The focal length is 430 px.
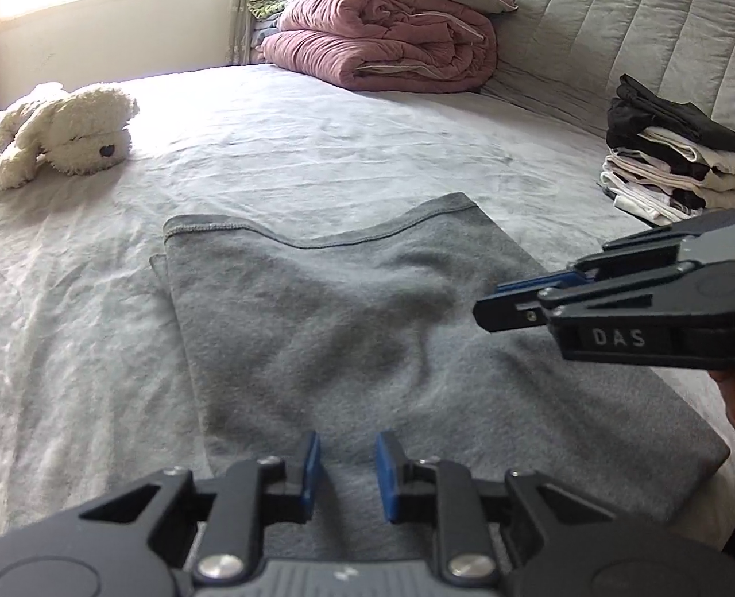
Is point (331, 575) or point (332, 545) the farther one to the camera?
point (332, 545)

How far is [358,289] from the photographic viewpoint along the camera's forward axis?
0.781ft

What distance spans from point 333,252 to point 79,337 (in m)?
0.179

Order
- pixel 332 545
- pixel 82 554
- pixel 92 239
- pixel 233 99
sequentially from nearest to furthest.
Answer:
pixel 82 554 → pixel 332 545 → pixel 92 239 → pixel 233 99

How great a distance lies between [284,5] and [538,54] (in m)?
1.305

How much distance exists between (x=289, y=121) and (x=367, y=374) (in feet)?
1.908

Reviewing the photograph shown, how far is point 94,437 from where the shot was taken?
16.3cm

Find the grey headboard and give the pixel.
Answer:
(637, 22)

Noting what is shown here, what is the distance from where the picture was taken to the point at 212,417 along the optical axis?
165 mm

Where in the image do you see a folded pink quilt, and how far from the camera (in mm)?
(386, 39), 989 mm

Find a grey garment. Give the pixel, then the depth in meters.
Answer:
(379, 337), 0.216 meters

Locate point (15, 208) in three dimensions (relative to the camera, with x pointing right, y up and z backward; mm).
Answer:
(-392, 115, -357)

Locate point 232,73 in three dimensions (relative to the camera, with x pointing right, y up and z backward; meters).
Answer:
(-0.430, 0.758, -1.236)

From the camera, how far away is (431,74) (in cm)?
106.8

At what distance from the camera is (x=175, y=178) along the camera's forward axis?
1.407 feet

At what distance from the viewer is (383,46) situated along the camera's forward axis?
98.1cm

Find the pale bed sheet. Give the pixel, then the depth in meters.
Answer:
[36, 309], 0.226 meters

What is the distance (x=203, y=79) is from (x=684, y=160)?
1245mm

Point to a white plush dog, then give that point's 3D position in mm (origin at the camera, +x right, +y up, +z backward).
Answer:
(64, 131), at (-368, 218, -405)

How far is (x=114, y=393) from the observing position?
0.610 feet

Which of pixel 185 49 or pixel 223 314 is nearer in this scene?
pixel 223 314

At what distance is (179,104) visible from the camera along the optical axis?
0.786 metres
